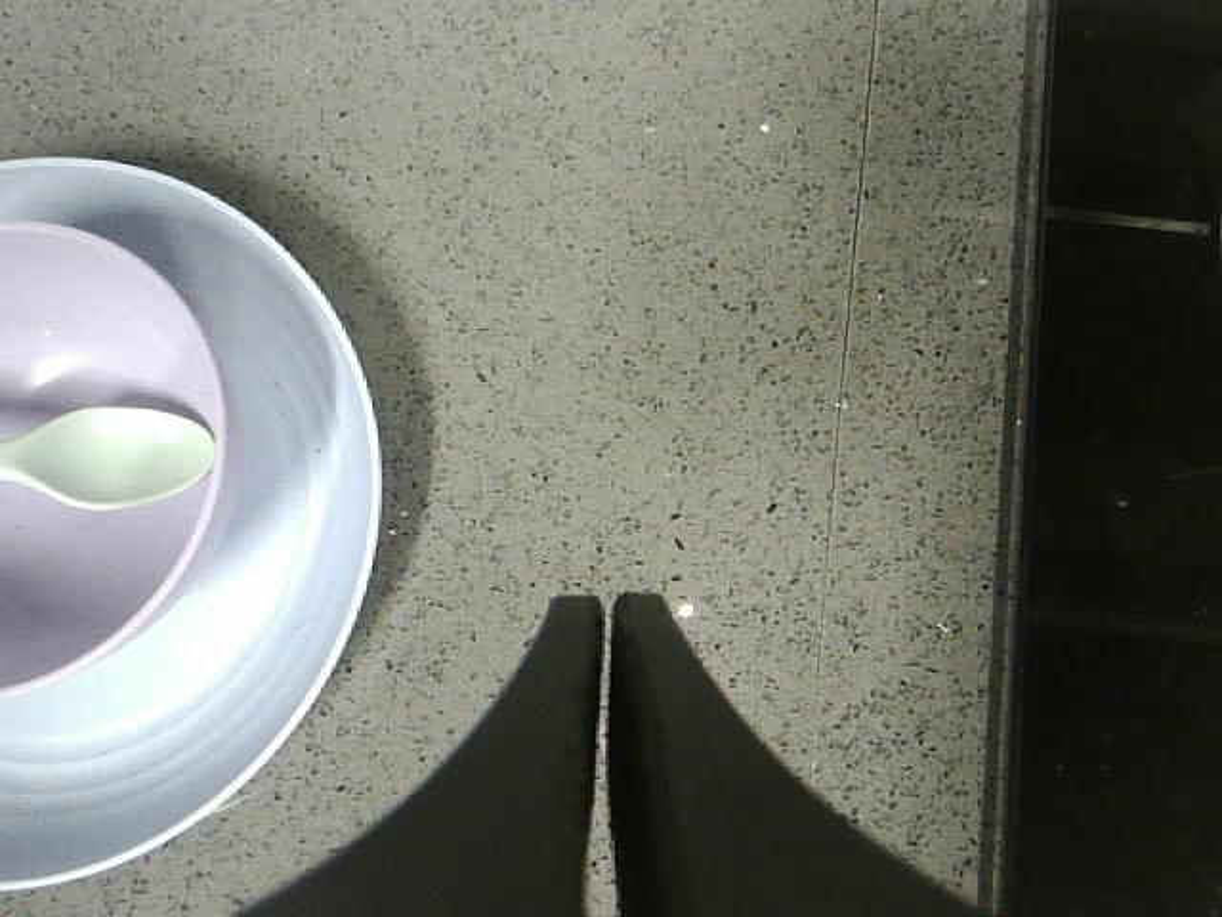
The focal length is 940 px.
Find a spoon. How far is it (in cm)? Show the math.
Position in the image: (96, 457)
Endpoints: (107, 407), (107, 509)
Size in the image = 509 − 407 = 102 px
Actual size ≈ 3.3 cm
Depth = focal length × actual size / size in the image = 940 × 3.3 / 102 = 30.4 cm
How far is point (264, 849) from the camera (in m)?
0.297
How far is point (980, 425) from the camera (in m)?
0.314
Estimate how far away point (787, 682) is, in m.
0.301
